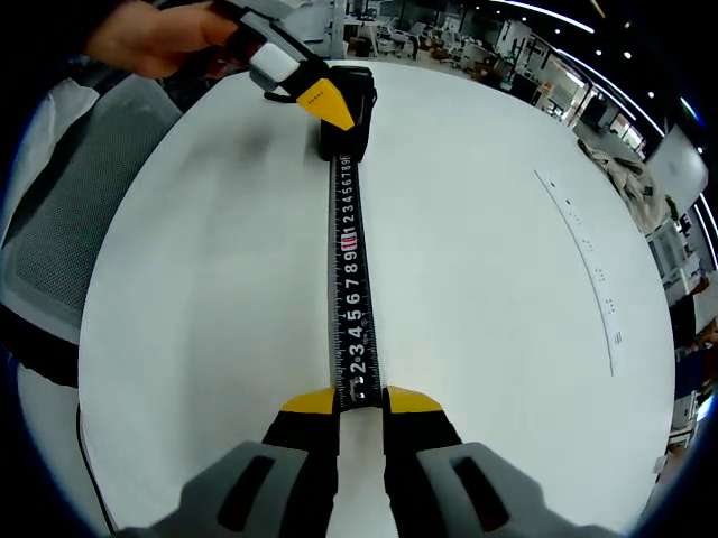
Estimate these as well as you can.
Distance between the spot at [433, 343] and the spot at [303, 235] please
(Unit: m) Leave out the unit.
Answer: 0.119
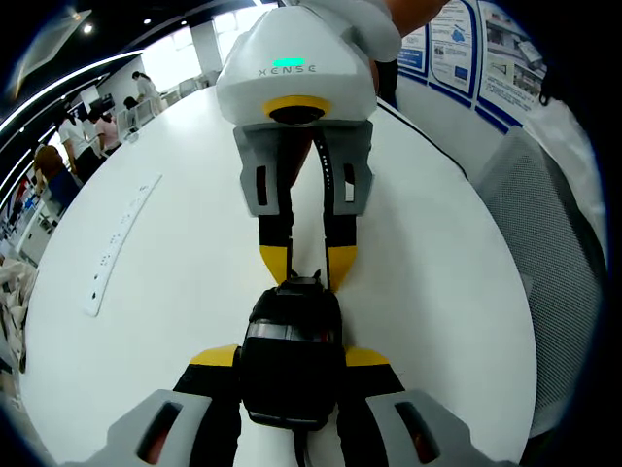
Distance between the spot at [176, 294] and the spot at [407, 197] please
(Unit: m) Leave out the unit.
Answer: 0.296
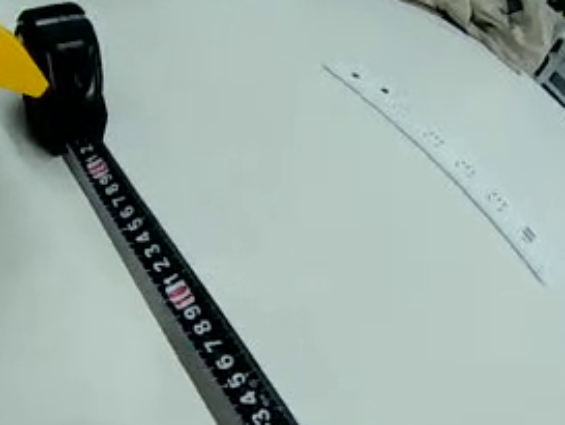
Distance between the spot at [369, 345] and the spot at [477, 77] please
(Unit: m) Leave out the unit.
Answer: 0.554
